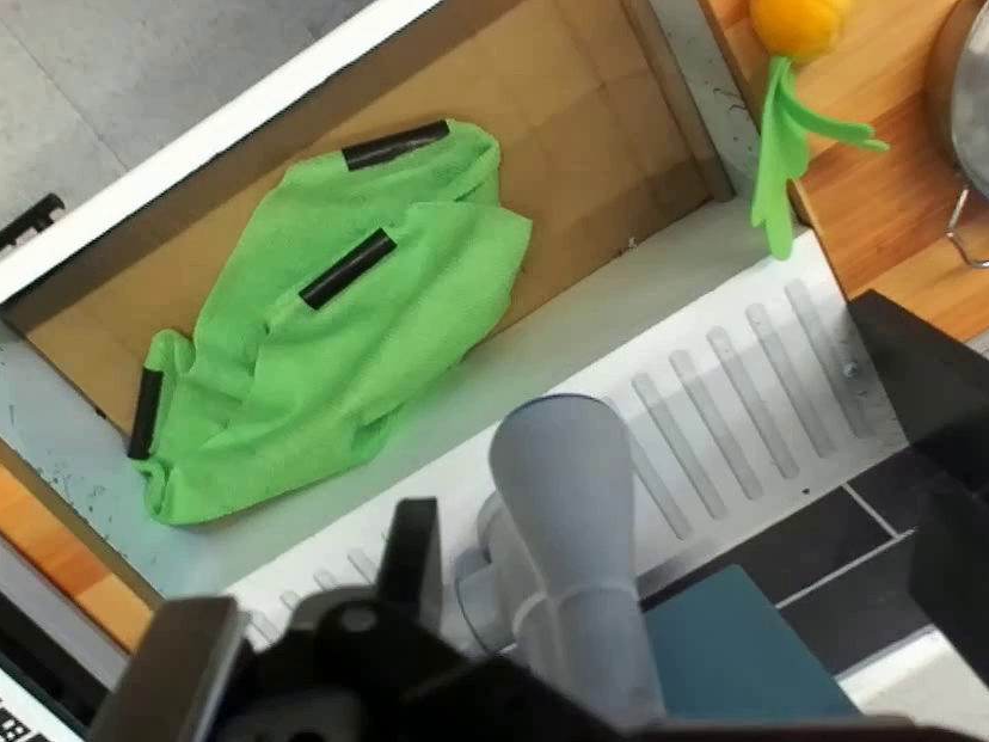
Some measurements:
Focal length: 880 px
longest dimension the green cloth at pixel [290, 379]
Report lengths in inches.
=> I'd put the green cloth at pixel [290, 379] at 9.6 inches.
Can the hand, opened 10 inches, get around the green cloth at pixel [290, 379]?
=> yes
